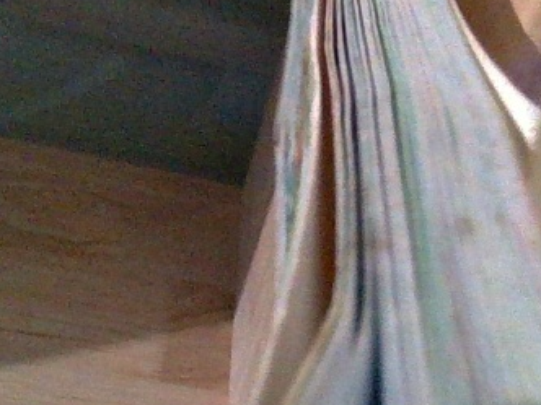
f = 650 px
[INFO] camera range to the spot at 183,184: 45.9 cm
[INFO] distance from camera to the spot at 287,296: 6.4 cm
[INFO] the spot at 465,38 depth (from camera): 7.9 cm
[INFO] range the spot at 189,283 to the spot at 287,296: 32.2 cm
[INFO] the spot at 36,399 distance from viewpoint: 29.6 cm
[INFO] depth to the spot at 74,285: 35.7 cm
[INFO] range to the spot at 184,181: 46.3 cm
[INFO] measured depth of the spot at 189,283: 38.1 cm
